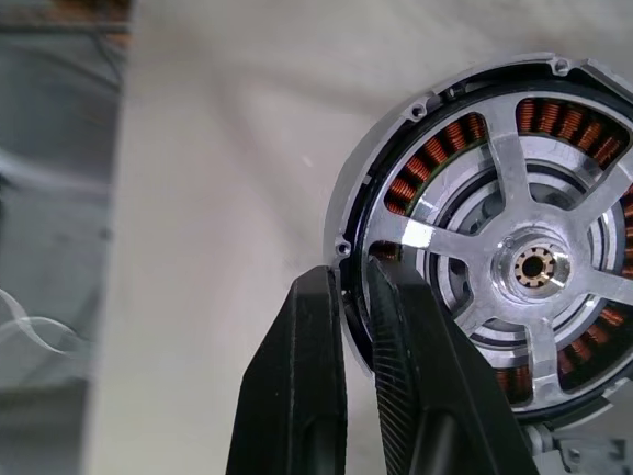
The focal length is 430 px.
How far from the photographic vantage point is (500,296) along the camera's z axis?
0.10 m

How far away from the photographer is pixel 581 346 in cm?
10.7

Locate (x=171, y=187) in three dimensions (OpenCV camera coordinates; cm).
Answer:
(-5.0, -1.7, 14.7)

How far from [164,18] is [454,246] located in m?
0.13

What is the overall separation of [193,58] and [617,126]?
0.13m

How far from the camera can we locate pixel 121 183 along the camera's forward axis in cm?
14.8

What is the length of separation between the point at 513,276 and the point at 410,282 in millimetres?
33

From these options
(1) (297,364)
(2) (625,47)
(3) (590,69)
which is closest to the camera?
(1) (297,364)

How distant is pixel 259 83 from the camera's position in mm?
148

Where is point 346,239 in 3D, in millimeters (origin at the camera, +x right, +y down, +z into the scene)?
(8, 0, 109)

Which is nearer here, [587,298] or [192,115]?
[587,298]

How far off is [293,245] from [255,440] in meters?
0.09

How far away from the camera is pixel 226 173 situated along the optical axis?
0.15 meters

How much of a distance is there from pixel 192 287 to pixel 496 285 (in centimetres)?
9.4

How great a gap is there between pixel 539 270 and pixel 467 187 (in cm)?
2.5

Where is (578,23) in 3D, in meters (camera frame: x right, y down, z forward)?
(0.087, -0.071, 0.141)

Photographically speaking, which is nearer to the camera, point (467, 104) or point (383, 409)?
point (383, 409)

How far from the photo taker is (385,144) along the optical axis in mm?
108

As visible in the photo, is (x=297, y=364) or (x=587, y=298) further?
(x=587, y=298)

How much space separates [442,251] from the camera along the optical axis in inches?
3.95

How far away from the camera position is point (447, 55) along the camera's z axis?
14.2 centimetres

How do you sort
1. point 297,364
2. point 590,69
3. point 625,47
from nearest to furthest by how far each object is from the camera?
point 297,364
point 590,69
point 625,47

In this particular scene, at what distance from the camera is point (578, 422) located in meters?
0.11
